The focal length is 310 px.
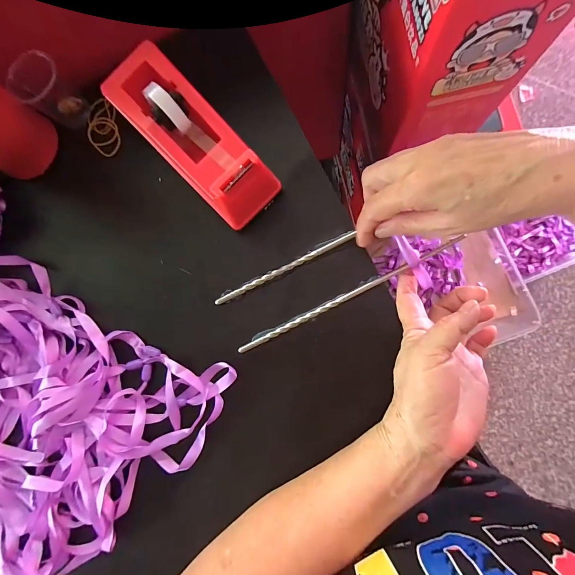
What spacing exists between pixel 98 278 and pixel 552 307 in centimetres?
121.5

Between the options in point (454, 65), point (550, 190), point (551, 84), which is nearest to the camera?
point (550, 190)

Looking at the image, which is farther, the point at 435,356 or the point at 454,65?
the point at 454,65

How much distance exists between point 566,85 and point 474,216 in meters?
1.360

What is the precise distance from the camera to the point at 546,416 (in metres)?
0.951

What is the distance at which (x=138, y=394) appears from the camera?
11.53 inches

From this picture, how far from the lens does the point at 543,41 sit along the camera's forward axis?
0.798 ft

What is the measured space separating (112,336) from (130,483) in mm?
135

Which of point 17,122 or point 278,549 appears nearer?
point 278,549

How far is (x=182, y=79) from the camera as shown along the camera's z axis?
0.825 feet

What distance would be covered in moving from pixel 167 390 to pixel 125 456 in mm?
67

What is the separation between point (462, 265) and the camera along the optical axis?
727 mm

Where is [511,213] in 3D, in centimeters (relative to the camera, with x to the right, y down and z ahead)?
(13.4, -4.4, 18.8)

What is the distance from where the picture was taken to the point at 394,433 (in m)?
0.225

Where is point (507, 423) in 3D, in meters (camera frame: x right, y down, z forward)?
(0.668, 0.413, 0.952)

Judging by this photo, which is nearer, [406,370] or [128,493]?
[406,370]

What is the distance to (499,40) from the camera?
235 mm

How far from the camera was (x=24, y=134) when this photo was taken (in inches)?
12.36

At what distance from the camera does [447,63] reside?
24.9 cm

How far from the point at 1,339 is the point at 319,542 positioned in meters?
0.345

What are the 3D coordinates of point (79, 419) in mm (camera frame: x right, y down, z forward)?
(-187, 118, 283)

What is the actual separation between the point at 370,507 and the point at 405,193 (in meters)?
0.218

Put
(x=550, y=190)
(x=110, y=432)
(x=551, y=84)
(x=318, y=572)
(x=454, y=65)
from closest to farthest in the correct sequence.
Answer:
(x=550, y=190)
(x=318, y=572)
(x=454, y=65)
(x=110, y=432)
(x=551, y=84)
